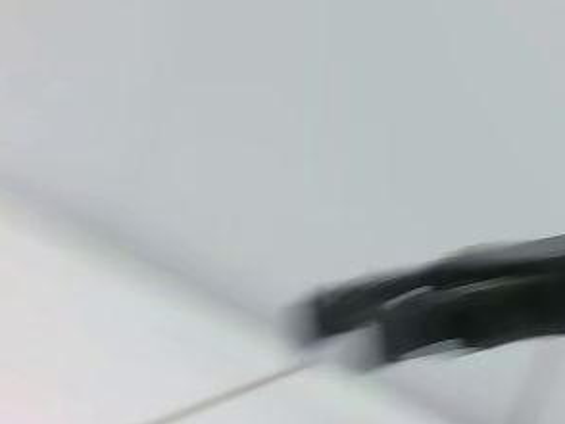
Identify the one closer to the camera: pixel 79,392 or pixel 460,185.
pixel 79,392
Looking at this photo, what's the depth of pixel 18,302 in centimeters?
78.3
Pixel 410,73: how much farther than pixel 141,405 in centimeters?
17.3
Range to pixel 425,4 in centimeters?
86.2
